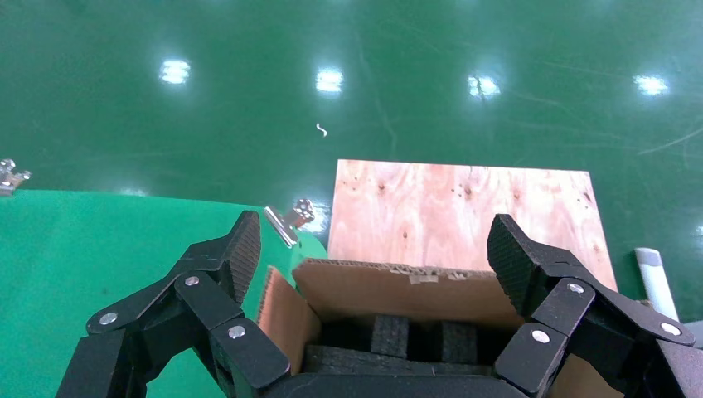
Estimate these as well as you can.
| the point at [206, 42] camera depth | 765 mm. |
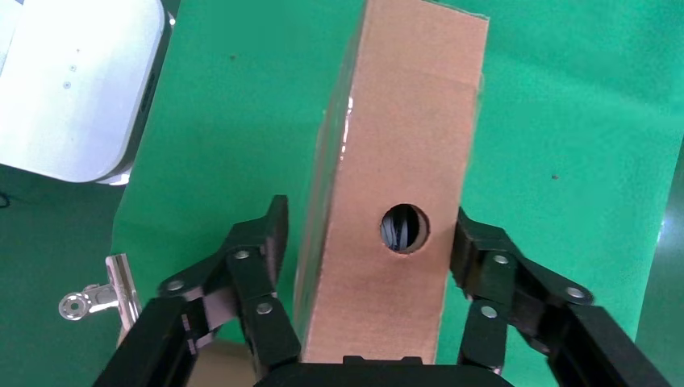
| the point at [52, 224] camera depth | 384 mm. |
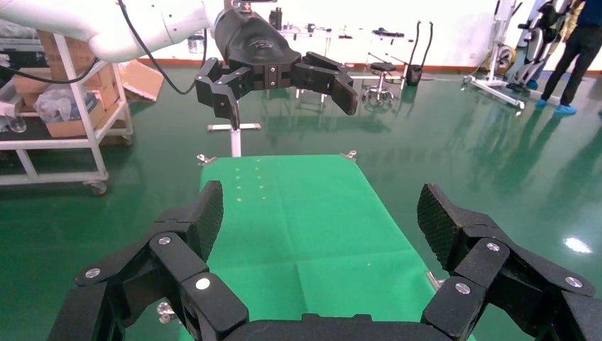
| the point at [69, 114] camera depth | 1611 mm. |
